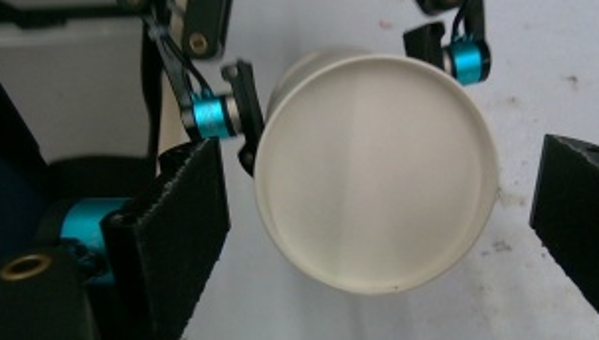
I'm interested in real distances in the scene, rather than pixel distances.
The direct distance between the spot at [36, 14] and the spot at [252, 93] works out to 1.46 m.
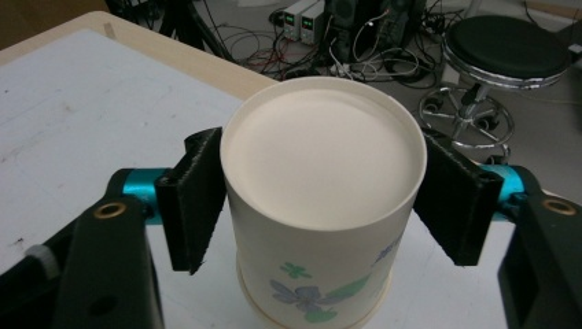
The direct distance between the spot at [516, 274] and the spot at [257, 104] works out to 0.08 m.
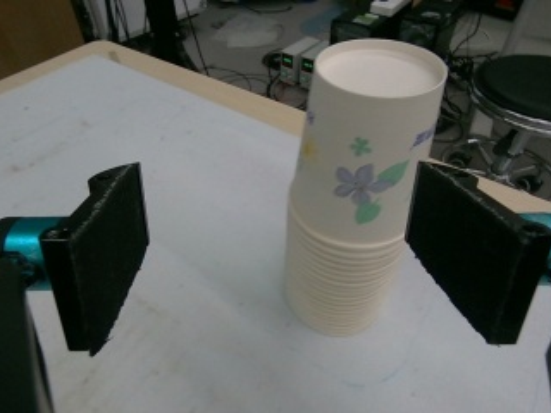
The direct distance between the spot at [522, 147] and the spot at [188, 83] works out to 0.86 m.
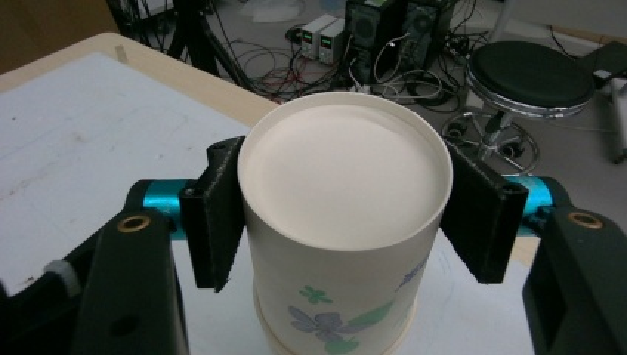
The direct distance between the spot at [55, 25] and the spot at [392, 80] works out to 1.58 m.
